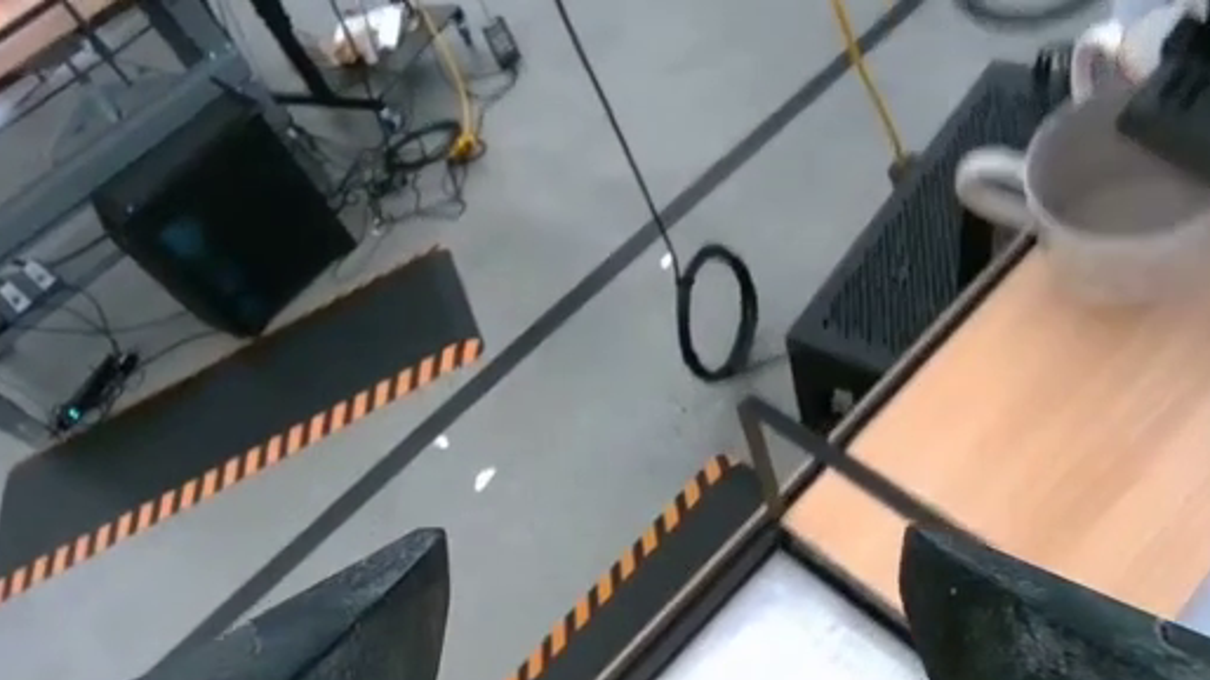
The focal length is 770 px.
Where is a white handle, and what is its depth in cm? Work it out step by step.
Pixel: (989, 175)
Endpoints: (986, 150), (998, 224)
Size in pixels = √((998 − 986)² + (224 − 150)²) = 75 px
Actual size ≈ 4.9 cm
Distance = focal length × actual size / size in pixels = 770 × 4.9 / 75 = 50.3 cm
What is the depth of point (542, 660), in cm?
143.5
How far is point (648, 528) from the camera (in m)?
1.529
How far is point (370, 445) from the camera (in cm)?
188.1
